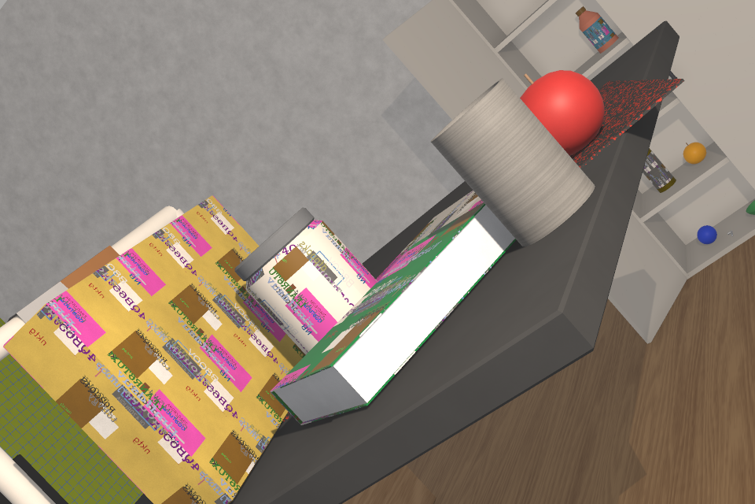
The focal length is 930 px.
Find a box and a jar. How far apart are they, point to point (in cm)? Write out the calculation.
Box: pixel (167, 360), depth ≈ 70.2 cm
Jar: pixel (304, 279), depth ≈ 76.2 cm
Offset across the image ≈ 11.6 cm
Depth offset = 76.2 - 70.2 = 6.0 cm
Distance = sqrt(offset across the image^2 + depth offset^2) = sqrt(11.6^2 + 6.0^2) = 13.1 cm
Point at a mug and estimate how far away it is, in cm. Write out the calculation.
Location: (513, 164)
Opposite edges: (465, 109), (564, 221)
Apparent span = sqrt((564 - 465)^2 + (221 - 109)^2) = 149 px
True span ≈ 9.9 cm
Depth = focal length * true span / apparent span = 930 * 9.9 / 149 = 61.8 cm
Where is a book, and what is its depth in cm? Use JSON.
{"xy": [393, 318], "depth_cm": 61.7}
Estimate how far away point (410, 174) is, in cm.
398.4
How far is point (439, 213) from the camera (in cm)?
115.3
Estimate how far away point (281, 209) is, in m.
4.220
